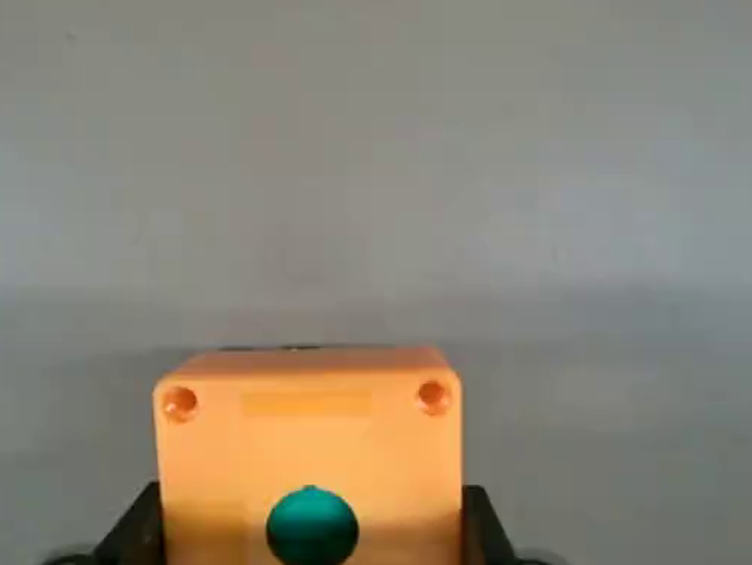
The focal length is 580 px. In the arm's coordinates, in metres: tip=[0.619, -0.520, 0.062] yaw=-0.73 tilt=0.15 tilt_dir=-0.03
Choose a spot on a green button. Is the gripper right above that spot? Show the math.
Green button: at (311, 528)
Going straight down, the gripper lands at: (319, 501)
Error right in the picture ≈ -0.003 m
Error up in the picture ≈ -0.001 m
Picture right, in the arm's axes = (cos(yaw), sin(yaw)) = (cos(-0.73), sin(-0.73)) = (0.745, -0.667)
Picture up, in the arm's axes = (-sin(yaw), cos(yaw)) = (0.667, 0.745)
Move = error right · picture right + error up · picture up = -0.003 · (0.745, -0.667) + (-0.001) · (0.667, 0.745) = (-0.003, 0.001) m
Goal = tip + move = (0.619, -0.520) + (-0.003, 0.001) = (0.616, -0.519) m
Distance to move = √((-0.003)² + 0.001²) = 0.003 m
Lined up (within 0.02 m)? 0.003 < 0.02, so yes
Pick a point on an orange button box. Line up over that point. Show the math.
Orange button box: at (308, 439)
Going straight down, the gripper lands at: (319, 501)
Error right in the picture ≈ -0.004 m
Error up in the picture ≈ 0.021 m
Picture right, in the arm's axes = (cos(yaw), sin(yaw)) = (cos(-0.73), sin(-0.73)) = (0.745, -0.667)
Picture up, in the arm's axes = (-sin(yaw), cos(yaw)) = (0.667, 0.745)
Move = error right · picture right + error up · picture up = -0.004 · (0.745, -0.667) + 0.021 · (0.667, 0.745) = (0.011, 0.018) m
Goal = tip + move = (0.619, -0.520) + (0.011, 0.018) = (0.630, -0.502) m
Distance to move = √(0.011² + 0.018²) = 0.021 m
Lined up already (within 0.02 m)? 0.021 ≥ 0.02, so no
